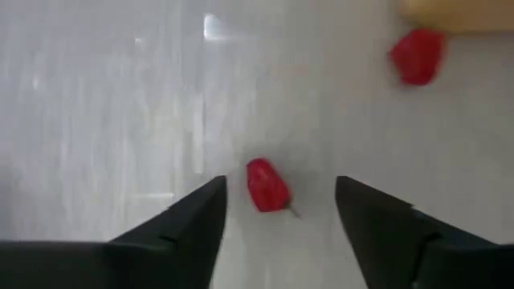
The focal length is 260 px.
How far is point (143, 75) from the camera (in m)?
0.18
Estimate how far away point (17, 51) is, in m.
0.19
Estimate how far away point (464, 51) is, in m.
0.18
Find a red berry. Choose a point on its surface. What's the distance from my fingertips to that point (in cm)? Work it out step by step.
Where the fingertips would meet: at (283, 192), depth ≈ 11.0 cm
Red berry: at (267, 185), depth ≈ 16.2 cm
Ahead = object depth - fingertip depth = 16.2 - 11.0 = 5.2 cm
Right of the fingertips ≈ -0.5 cm
Down from the fingertips ≈ 0.4 cm
Straight-line distance = √(ahead² + right² + down²) = √(5.2² + (-0.5)² + 0.4²) = 5.2 cm
